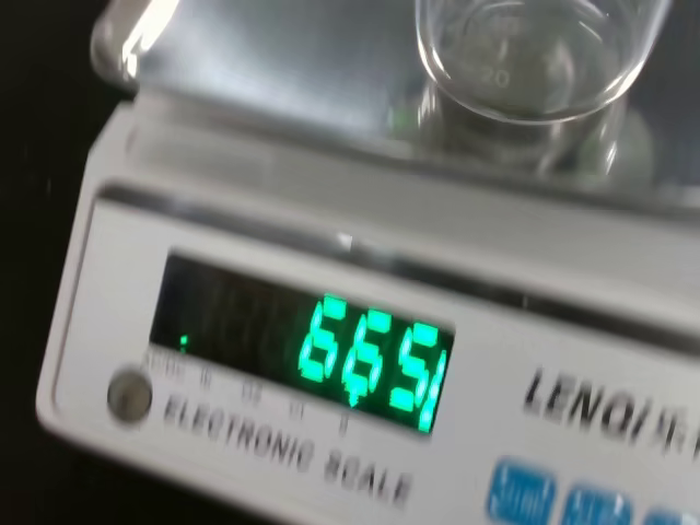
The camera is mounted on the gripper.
> What's the distance to pixel (x=476, y=435) from the camera position in cm? Digits only.
15.2
> What's the distance to pixel (x=70, y=372) from the camera position in cm? Digits only.
17.9
> What's the distance to pixel (x=137, y=249) from the camera position in cm? Digits only.
17.4
> What's the distance to pixel (x=504, y=48) from the camera position in cm? Digits only.
16.6
> What's the distance to pixel (x=336, y=240) from the camera position in cm? Digits only.
16.2
> What's the distance to pixel (x=567, y=335) from the camera position in cm? Digits only.
14.7
